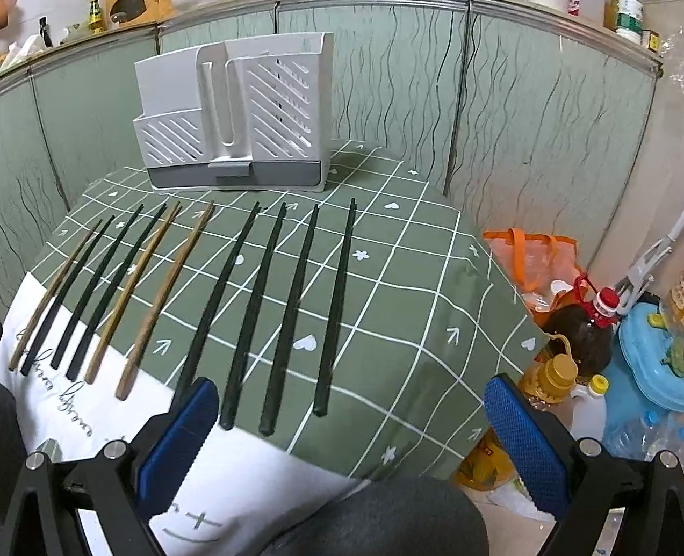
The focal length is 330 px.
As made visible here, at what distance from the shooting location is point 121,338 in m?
0.22

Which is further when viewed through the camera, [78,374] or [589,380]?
[589,380]

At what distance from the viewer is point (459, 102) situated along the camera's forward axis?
0.61 meters

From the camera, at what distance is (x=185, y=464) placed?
77 millimetres

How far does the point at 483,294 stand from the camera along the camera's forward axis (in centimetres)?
26.7

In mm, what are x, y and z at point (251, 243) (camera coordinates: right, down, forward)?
(-84, -32, 300)

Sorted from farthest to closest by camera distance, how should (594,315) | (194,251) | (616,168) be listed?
(616,168) → (594,315) → (194,251)

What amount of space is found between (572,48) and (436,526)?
783 millimetres

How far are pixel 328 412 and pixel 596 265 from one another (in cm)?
82.8

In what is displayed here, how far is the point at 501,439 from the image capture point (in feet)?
0.30

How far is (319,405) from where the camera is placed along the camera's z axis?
18.3cm

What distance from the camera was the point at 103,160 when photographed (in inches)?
29.15

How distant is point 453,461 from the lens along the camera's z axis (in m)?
0.26

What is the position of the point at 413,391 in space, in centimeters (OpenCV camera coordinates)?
(4.7, 7.5, 20.7)

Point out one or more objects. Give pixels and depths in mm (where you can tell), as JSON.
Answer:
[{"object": "grey-and-white slotted utensil holder", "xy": [239, 124], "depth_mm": 326}, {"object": "green checked tablecloth", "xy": [407, 280], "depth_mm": 261}, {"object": "orange bag", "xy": [531, 259], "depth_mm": 616}, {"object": "blue container", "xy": [660, 377]}]

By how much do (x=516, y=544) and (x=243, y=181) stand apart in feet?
2.56

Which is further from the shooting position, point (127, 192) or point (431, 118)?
point (431, 118)

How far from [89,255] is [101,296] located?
0.291ft
